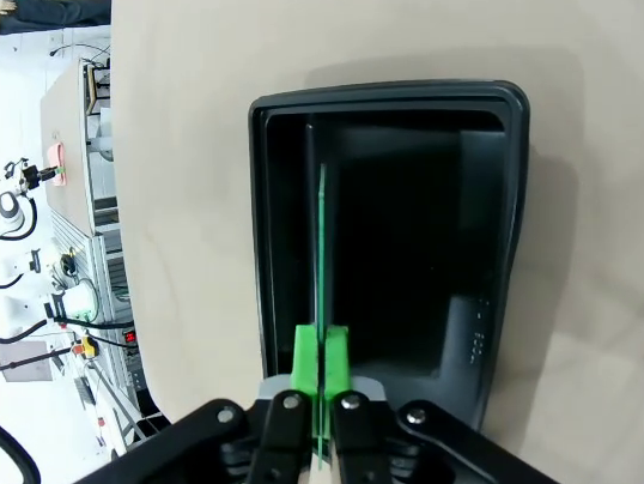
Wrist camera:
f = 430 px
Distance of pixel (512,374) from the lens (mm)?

roughly 159 millimetres

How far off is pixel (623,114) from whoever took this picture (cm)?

roughly 11.1 centimetres

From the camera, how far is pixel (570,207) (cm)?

roughly 13.2 centimetres

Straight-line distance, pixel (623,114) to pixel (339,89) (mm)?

roughly 102 millimetres

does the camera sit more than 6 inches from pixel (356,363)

yep

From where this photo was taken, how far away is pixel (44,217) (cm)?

roughly 228.9 centimetres

